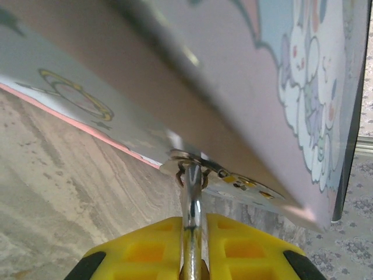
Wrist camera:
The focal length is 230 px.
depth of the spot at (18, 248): 8cm
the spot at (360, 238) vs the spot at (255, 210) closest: the spot at (255, 210)
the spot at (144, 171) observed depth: 12cm
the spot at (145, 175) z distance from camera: 12cm
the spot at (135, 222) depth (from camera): 12cm
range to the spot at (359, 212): 58cm
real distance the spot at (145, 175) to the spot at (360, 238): 65cm
